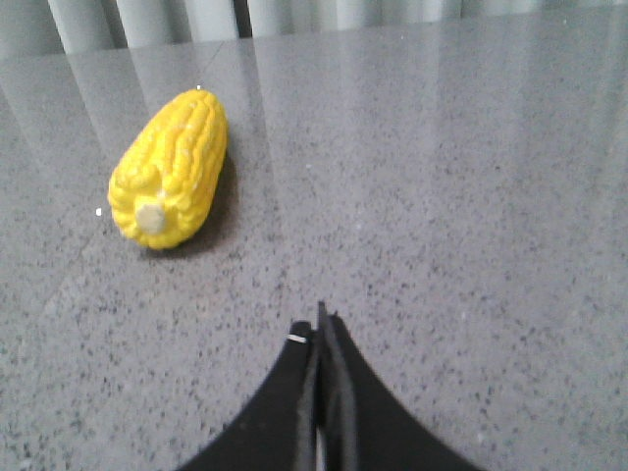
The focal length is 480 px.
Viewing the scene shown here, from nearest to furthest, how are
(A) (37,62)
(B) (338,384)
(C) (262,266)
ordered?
(B) (338,384) → (C) (262,266) → (A) (37,62)

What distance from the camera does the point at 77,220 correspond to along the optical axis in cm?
28.9

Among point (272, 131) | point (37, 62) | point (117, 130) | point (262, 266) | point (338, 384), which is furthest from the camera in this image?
point (37, 62)

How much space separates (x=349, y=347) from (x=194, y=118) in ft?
0.723

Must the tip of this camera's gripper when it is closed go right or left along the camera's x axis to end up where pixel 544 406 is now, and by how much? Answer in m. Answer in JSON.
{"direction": "right", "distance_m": 0.073}

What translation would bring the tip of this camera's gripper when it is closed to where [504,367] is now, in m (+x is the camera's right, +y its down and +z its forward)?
(0.066, 0.019, 0.058)

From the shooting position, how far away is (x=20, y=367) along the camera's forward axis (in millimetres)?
195

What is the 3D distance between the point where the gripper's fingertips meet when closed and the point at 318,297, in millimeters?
97

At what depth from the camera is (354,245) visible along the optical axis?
0.243 meters

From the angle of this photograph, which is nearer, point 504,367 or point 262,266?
point 504,367

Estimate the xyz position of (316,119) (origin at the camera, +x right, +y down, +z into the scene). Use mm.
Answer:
(5, -85, 392)

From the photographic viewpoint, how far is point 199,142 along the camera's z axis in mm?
264

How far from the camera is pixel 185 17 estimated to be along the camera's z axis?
669 mm

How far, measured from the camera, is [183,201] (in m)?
0.230

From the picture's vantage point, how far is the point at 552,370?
0.171 metres

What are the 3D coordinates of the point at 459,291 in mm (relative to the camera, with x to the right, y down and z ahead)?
(64, 29, 208)

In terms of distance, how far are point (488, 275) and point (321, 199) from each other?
0.348 feet

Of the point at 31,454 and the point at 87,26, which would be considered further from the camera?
the point at 87,26

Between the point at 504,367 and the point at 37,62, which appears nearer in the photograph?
the point at 504,367

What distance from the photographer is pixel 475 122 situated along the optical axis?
358 mm

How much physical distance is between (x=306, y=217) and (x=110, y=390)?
132 millimetres

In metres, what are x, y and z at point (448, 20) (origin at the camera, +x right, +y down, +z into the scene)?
(0.182, -0.269, 0.643)

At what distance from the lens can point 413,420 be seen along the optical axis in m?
0.073

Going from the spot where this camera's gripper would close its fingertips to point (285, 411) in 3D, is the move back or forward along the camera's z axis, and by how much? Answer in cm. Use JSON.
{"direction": "back", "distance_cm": 4.1}

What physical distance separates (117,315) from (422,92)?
1.032ft

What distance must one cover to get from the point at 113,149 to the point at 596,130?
348 millimetres
